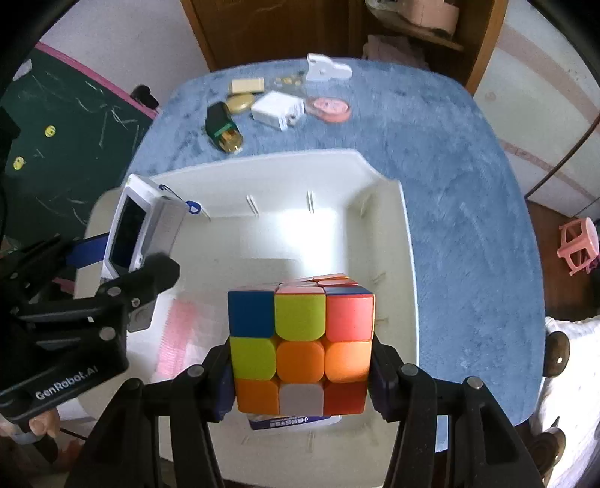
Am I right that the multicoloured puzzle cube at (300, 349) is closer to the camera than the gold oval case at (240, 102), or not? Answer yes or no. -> yes
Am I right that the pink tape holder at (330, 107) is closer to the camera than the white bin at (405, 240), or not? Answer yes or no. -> no
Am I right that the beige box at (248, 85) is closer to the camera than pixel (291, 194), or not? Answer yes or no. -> no
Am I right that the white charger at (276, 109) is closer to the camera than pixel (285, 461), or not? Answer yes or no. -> no
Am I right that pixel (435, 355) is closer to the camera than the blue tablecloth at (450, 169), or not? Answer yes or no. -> yes
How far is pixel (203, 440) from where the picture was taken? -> I'd say 4.3 centimeters.
